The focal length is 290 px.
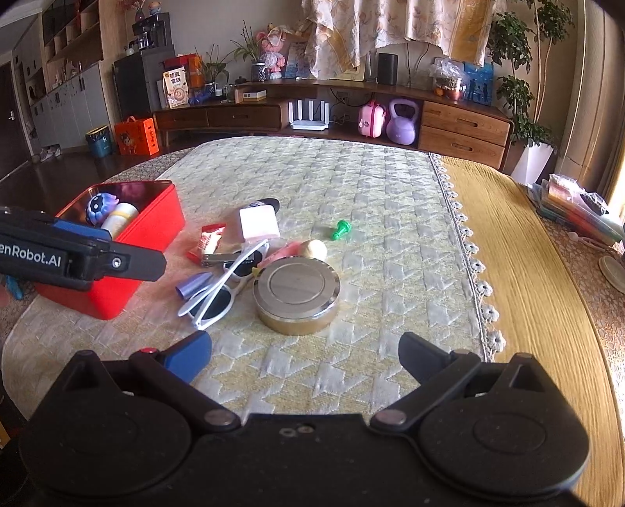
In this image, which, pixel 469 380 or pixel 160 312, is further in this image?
pixel 160 312

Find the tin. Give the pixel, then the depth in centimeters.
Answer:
(296, 295), 23.8 centimeters

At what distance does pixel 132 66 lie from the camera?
1616mm

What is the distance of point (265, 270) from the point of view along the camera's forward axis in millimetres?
260

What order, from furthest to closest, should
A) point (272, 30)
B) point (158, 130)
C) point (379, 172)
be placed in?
1. point (158, 130)
2. point (272, 30)
3. point (379, 172)

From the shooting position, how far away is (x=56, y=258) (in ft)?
0.27

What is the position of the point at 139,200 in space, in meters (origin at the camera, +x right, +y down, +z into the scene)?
(-0.237, -0.093, 0.356)

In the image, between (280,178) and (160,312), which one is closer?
(160,312)

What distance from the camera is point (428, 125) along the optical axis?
52.61 inches

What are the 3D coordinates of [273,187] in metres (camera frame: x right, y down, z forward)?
(-0.051, -0.120, 0.432)

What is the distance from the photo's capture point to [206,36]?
1635 millimetres

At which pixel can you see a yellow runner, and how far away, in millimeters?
(527, 273), 283 millimeters

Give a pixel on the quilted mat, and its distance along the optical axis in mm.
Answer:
(352, 187), 426 mm

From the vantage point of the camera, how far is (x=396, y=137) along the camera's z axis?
146.4 cm

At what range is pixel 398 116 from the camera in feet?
4.66

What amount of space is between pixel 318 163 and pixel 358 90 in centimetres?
126.7

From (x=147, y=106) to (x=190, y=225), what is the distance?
2246mm

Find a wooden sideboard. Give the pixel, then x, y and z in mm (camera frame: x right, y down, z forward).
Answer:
(461, 125), at (821, -747, 1256)

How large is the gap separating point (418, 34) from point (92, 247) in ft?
5.95

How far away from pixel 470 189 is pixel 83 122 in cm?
354.6

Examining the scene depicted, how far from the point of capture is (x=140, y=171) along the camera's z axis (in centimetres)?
54.2
